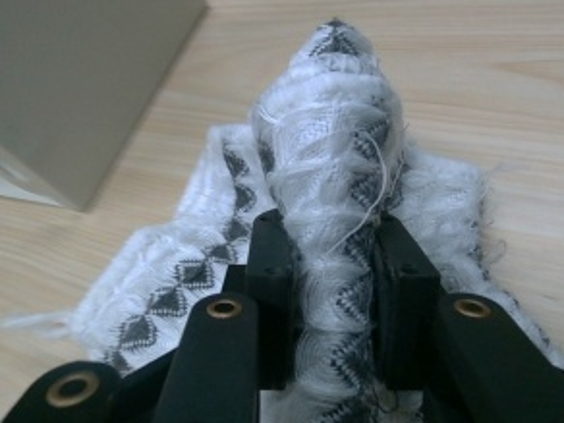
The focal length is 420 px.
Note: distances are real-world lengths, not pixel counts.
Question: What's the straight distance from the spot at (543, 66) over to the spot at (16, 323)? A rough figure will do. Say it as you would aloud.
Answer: Two hundred thirteen millimetres

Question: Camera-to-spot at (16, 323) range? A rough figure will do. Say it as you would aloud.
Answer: One hundred fifty-three millimetres

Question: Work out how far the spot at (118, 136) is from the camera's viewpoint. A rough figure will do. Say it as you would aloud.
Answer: One hundred eighty-four millimetres

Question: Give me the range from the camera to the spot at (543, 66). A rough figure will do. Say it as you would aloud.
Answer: One hundred fifty millimetres

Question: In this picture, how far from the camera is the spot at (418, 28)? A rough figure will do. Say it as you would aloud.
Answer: One hundred eighty millimetres

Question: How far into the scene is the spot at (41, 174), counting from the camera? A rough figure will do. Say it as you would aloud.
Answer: One hundred fifty-seven millimetres

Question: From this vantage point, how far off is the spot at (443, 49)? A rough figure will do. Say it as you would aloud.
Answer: One hundred sixty-eight millimetres

